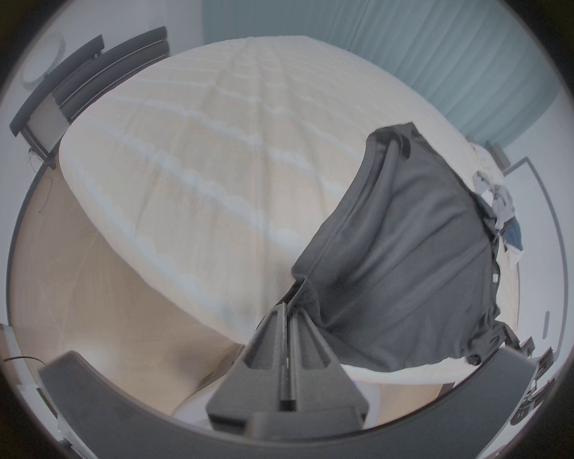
The z-distance from the camera to point (373, 278) is 0.126 metres.
Point (409, 144) lies at roughly 0.189 metres from the camera.
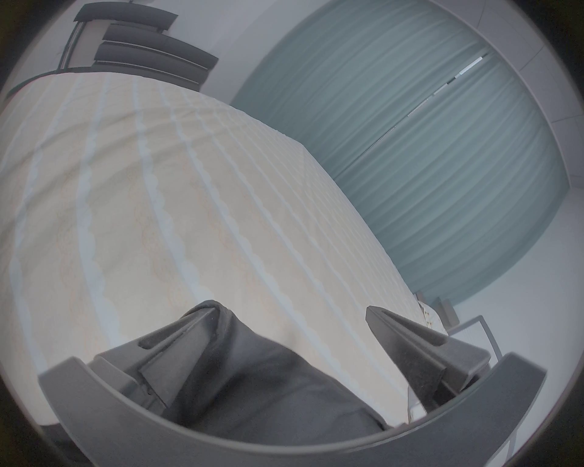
The z-distance from the camera to point (326, 317) is 0.208 metres.
Point (329, 121) lies at roughly 1.180 metres from the camera.
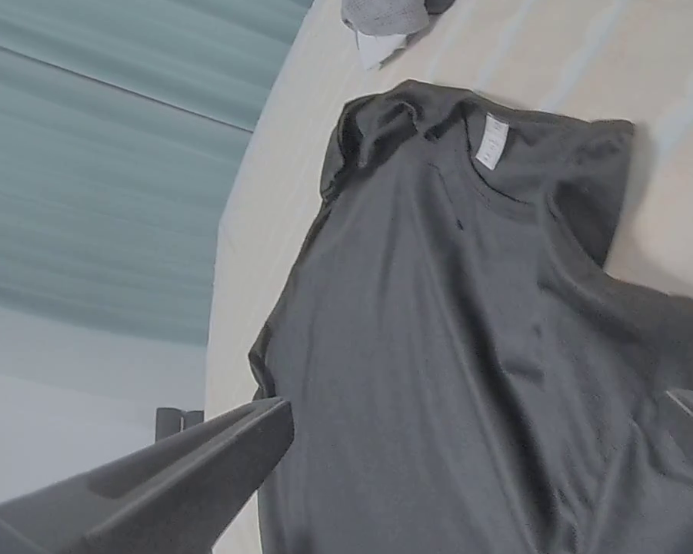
The z-distance from the camera to point (325, 553) is 0.356 metres.
Point (331, 441) lies at roughly 0.366 metres from the camera.
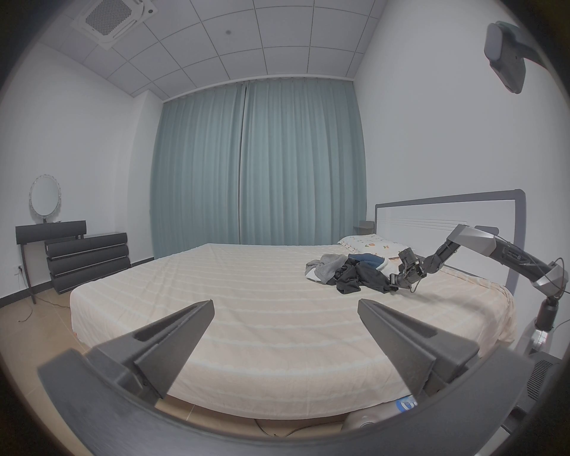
The z-distance from the camera to point (289, 152) is 1.904 metres.
Point (215, 256) lies at roughly 1.152 metres from the camera.
